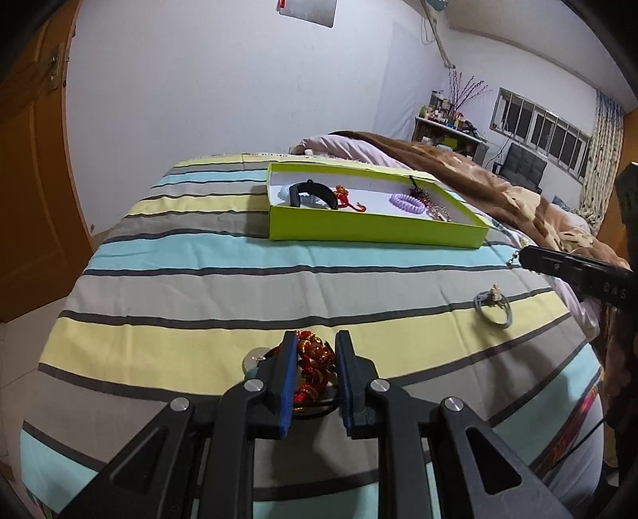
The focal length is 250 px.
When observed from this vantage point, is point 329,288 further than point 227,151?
No

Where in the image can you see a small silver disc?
[253, 357]

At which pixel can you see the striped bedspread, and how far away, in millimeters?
(199, 280), 173 millimeters

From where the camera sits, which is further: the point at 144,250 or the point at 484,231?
the point at 484,231

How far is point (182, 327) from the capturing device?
0.456 feet

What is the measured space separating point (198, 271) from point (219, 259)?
0.85 inches

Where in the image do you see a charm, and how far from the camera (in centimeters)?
(495, 306), 19.7 centimeters

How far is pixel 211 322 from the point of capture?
0.147 m

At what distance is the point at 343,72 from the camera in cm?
121.6

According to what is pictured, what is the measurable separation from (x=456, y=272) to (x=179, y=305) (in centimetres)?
25.7

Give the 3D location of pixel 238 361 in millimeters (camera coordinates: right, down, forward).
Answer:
(-44, 50, 130)

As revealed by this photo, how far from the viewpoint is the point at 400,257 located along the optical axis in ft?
0.765

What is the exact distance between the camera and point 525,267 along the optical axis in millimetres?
149

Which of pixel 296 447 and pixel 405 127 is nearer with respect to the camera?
pixel 296 447

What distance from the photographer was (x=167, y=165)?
3.207ft

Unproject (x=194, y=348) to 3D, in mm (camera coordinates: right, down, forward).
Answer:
(-73, 44, 130)

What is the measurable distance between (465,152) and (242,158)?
2.418 meters

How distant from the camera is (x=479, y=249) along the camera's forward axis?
11.03 inches

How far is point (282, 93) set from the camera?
1107mm

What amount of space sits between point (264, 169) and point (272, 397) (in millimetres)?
385
